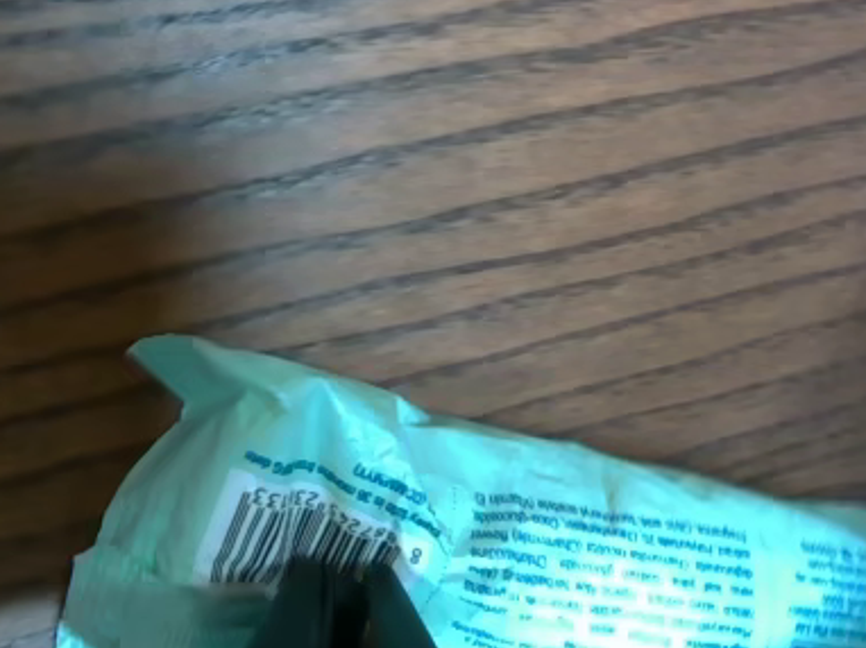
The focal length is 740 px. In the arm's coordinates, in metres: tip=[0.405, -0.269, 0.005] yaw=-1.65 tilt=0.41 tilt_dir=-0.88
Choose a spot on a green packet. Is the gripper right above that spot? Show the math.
Green packet: pixel (647, 599)
Going straight down, the gripper lands at: (305, 554)
Error right in the picture ≈ 0.041 m
Error up in the picture ≈ -0.001 m
Picture right, in the arm's axes = (cos(yaw), sin(yaw)) = (cos(-1.65), sin(-1.65)) = (-0.079, -0.997)
Picture up, in the arm's axes = (-sin(yaw), cos(yaw)) = (0.997, -0.079)
Move = error right * picture right + error up * picture up = 0.041 * (-0.079, -0.997) + (-0.001) * (0.997, -0.079) = (-0.004, -0.041) m
New position = tip + move = (0.405, -0.269) + (-0.004, -0.041) = (0.401, -0.310) m
Length of the move = sqrt((-0.004)^2 + (-0.041)^2) = 0.041 m
Lined up (within 0.02 m)? 0.041 >= 0.02, so no
